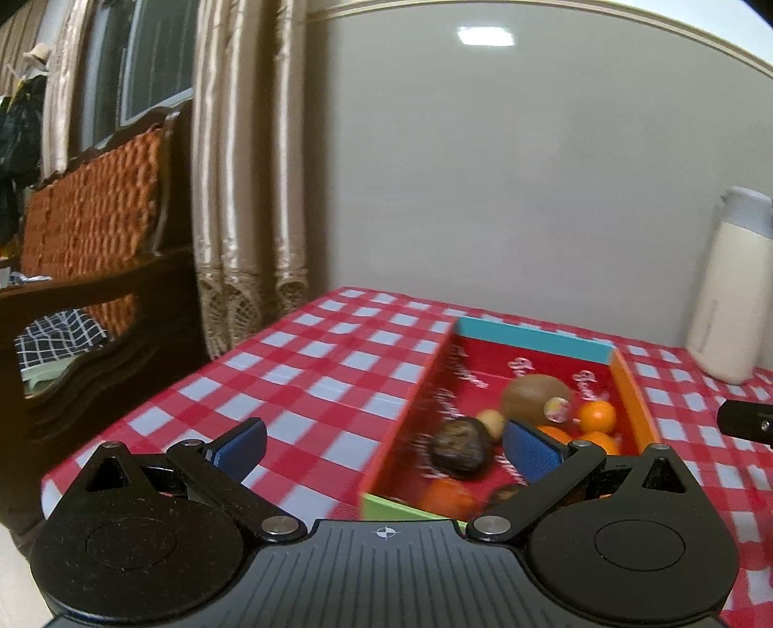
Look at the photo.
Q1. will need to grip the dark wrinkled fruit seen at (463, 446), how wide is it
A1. 41 millimeters

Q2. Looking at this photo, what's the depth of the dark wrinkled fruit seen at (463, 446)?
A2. 224 millimeters

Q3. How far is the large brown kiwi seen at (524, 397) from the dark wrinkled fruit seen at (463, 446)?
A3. 62 millimeters

